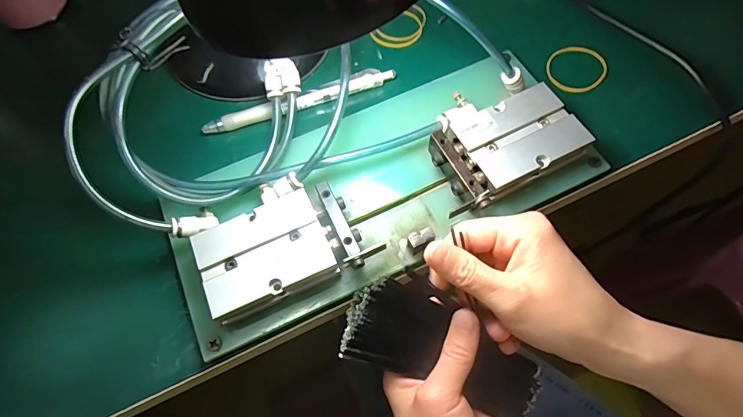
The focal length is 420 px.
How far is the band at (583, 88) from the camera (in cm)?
32.8
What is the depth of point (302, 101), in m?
0.314
